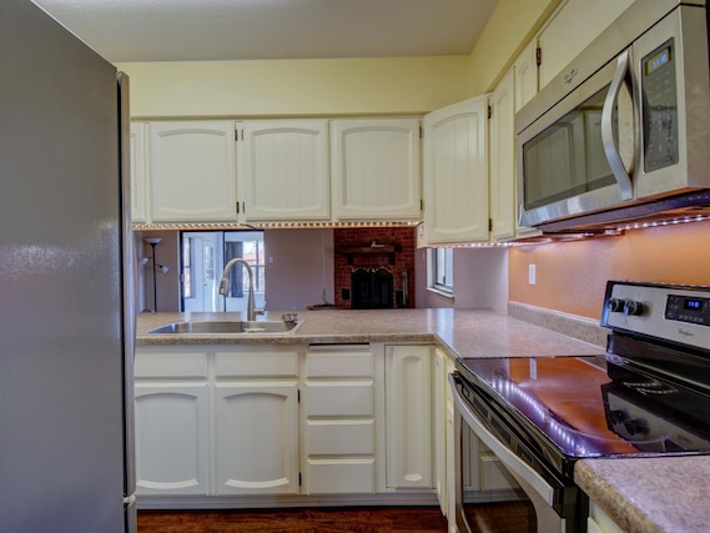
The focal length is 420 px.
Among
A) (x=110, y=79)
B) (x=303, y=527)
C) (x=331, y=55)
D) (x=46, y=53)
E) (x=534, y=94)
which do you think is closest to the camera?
(x=46, y=53)

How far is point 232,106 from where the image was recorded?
2365mm

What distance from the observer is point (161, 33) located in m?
2.13

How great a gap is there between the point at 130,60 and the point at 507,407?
2646 millimetres

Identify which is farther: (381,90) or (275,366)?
(381,90)

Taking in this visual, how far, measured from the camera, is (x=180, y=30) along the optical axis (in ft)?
6.91

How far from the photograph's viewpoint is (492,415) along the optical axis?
998 millimetres

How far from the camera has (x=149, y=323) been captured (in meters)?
2.33

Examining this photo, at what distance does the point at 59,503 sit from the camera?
709mm

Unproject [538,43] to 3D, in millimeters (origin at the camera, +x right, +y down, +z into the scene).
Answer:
(669, -814, 1507)

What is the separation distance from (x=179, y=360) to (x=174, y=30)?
64.4 inches

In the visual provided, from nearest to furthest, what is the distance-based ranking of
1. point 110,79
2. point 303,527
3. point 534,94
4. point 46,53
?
point 46,53
point 110,79
point 534,94
point 303,527

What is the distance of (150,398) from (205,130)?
4.81 ft

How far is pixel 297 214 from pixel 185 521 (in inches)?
63.6

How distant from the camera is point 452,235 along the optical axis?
7.04ft

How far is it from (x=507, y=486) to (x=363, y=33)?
210cm

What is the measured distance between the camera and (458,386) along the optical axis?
1.28m

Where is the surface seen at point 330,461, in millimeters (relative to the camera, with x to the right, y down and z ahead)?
(-116, 909, 1941)

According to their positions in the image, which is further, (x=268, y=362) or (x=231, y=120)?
(x=231, y=120)

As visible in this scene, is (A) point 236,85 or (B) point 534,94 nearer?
(B) point 534,94

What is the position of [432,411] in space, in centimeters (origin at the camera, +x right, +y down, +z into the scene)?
(36, 67, 191)

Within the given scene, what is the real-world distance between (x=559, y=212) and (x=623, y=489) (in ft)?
2.53

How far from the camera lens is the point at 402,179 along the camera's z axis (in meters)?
2.36
